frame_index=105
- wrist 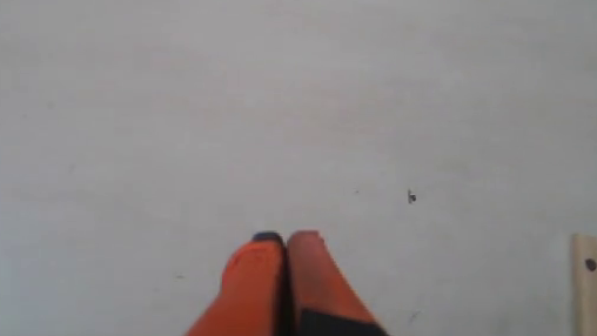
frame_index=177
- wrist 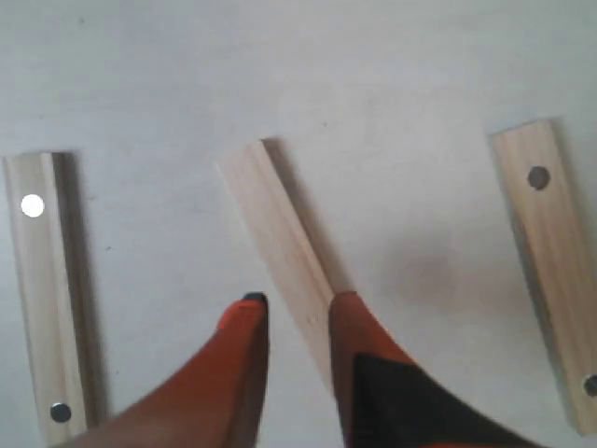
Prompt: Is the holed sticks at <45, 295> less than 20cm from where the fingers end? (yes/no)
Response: Yes

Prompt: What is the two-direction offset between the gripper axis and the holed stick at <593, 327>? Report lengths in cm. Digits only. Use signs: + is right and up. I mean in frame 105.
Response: +17.5, -15.5

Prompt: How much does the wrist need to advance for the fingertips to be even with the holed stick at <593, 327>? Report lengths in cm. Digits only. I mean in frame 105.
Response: 16.9

